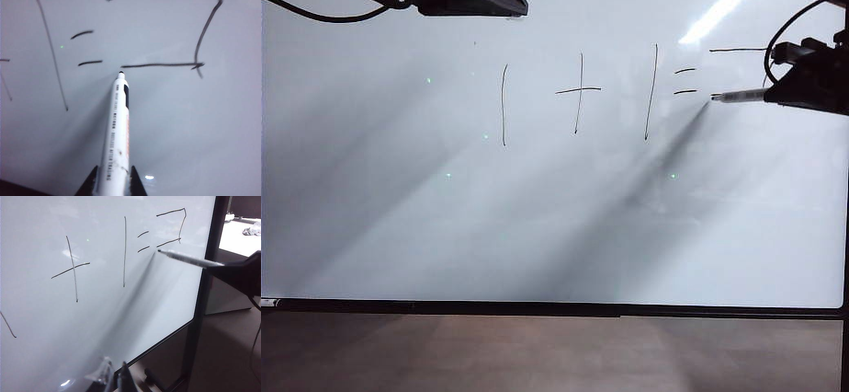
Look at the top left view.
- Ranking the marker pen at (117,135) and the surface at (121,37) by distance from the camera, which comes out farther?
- the surface at (121,37)
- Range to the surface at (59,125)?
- 25.8 cm
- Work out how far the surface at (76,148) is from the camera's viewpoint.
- 27.3 cm
